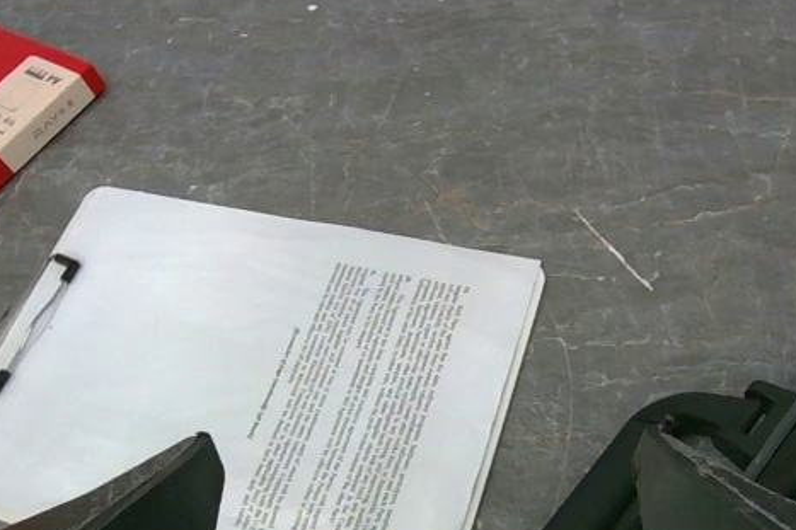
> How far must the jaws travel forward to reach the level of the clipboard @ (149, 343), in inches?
The forward distance from the fingertips along the gripper's axis to the clipboard @ (149, 343) is 7.7 inches.
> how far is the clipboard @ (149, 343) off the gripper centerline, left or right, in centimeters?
The left-right offset of the clipboard @ (149, 343) with respect to the end effector is 16.3 centimeters to the left.
